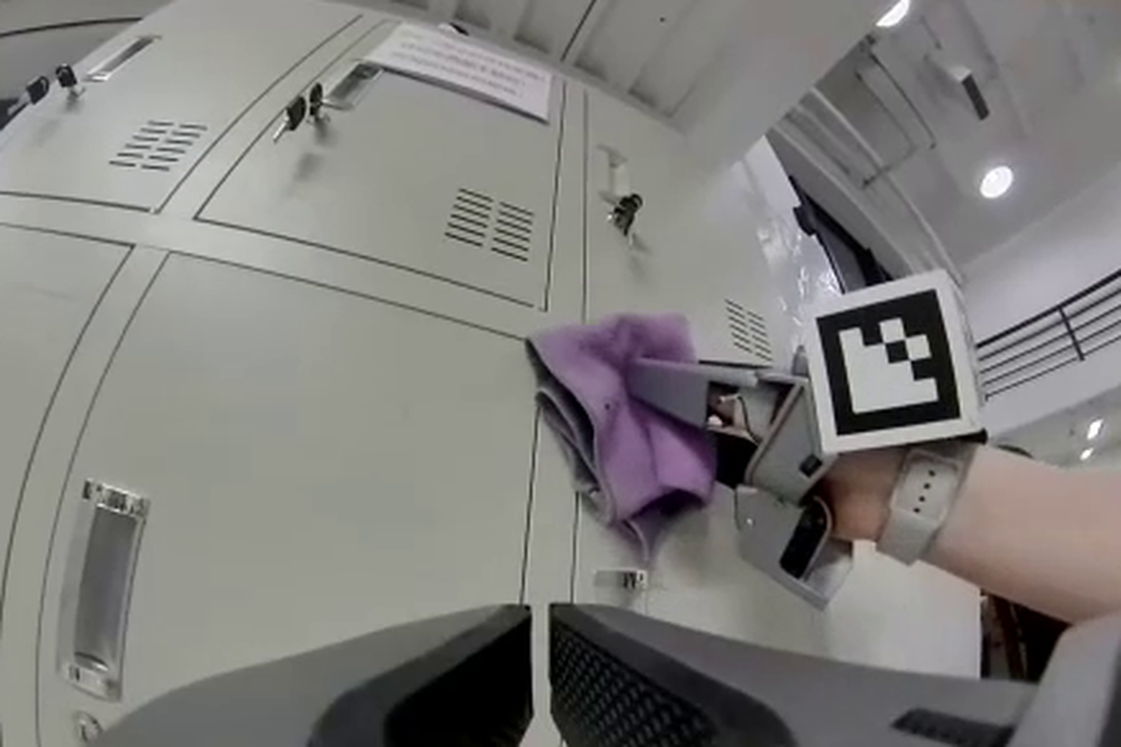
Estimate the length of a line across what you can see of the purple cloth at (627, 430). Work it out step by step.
True span ≈ 15.9 cm
Opposite edges: (604, 321), (653, 551)
Apparent span = √((653 − 604)² + (551 − 321)²) = 235 px
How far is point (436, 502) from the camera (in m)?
0.21
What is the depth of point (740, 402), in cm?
18.4
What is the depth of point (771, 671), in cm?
6.2
